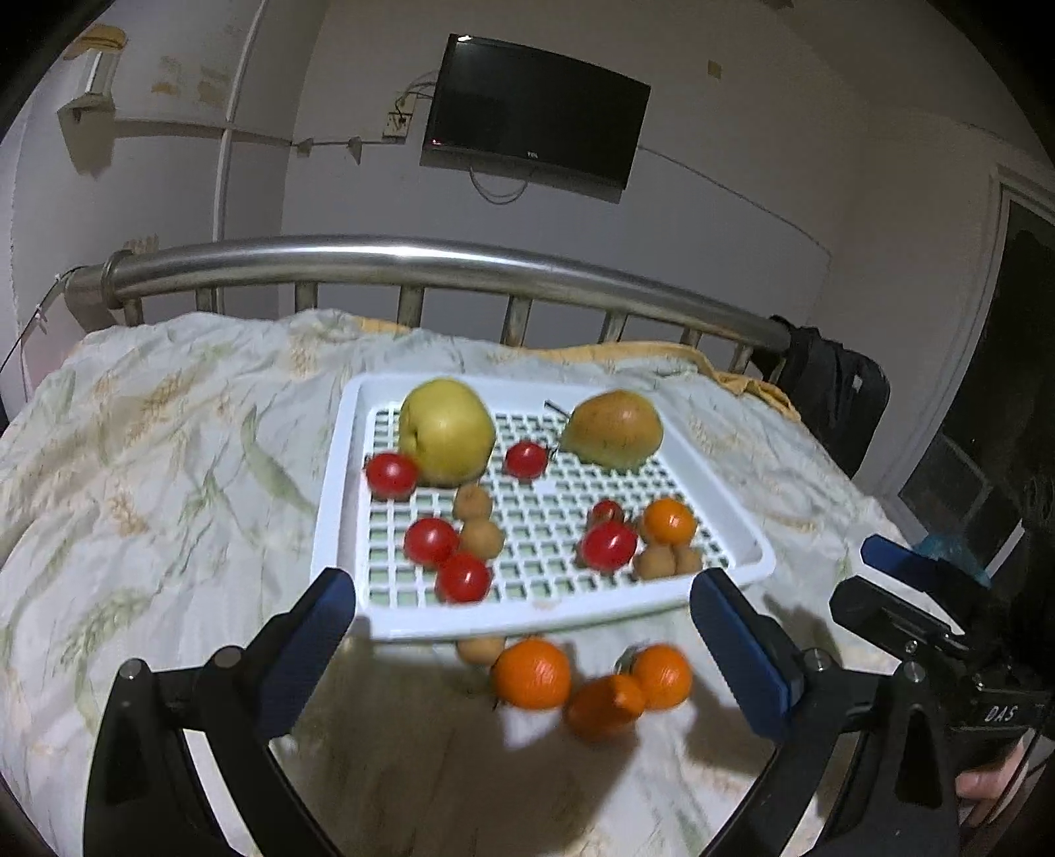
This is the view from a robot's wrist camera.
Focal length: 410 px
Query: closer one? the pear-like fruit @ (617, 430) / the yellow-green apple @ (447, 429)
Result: the yellow-green apple
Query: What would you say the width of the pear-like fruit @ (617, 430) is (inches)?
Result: 3.2 inches
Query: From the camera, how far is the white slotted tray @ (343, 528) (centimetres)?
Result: 21.6 centimetres
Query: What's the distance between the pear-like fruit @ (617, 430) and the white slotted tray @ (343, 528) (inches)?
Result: 8.5 inches
